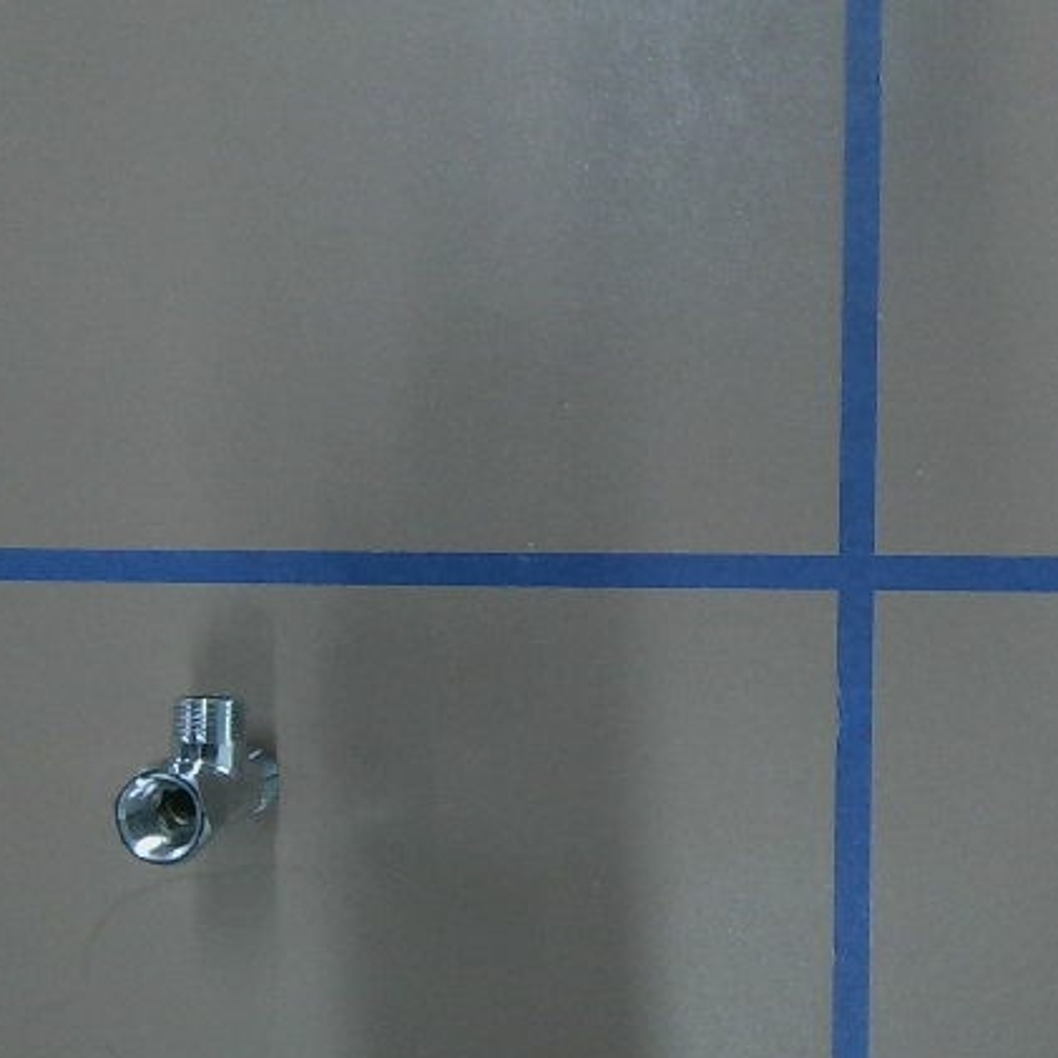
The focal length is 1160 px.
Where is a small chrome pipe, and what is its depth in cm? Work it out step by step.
Location: (212, 782)
Edge pixels: (116, 823), (245, 739)
Apparent size = √((245 - 116)² + (823 - 739)²) = 154 px
Actual size ≈ 4.2 cm
Depth = focal length × actual size / apparent size = 1160 × 4.2 / 154 = 31.6 cm
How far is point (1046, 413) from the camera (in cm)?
33.0
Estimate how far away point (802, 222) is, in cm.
33.7
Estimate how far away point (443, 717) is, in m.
0.35
